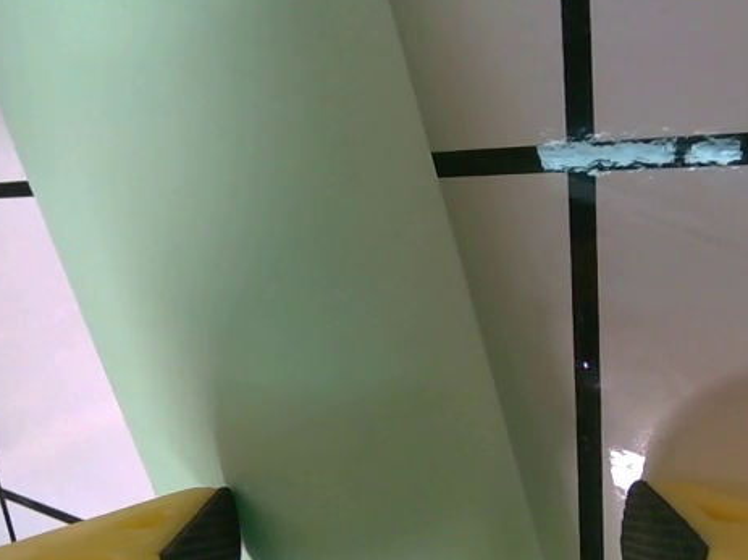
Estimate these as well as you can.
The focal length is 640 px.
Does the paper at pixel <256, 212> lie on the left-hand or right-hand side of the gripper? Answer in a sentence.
The paper at pixel <256, 212> is positioned to the gripper's left.
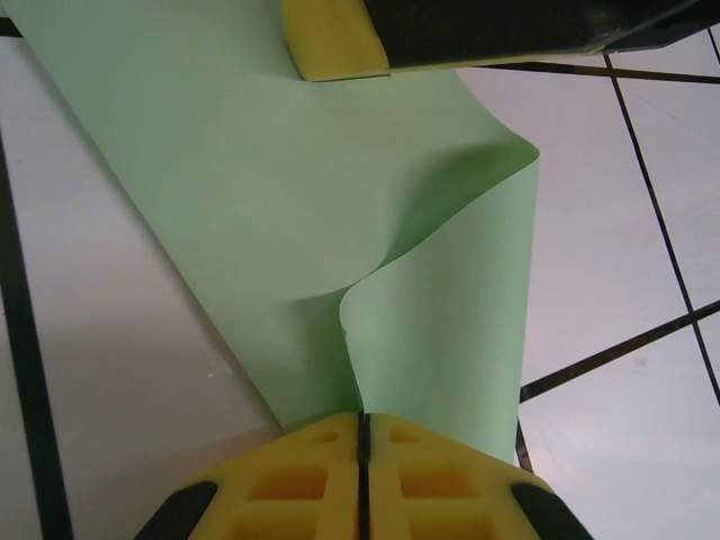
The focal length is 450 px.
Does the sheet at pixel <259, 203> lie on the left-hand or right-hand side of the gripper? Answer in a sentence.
The sheet at pixel <259, 203> is positioned to the gripper's left.
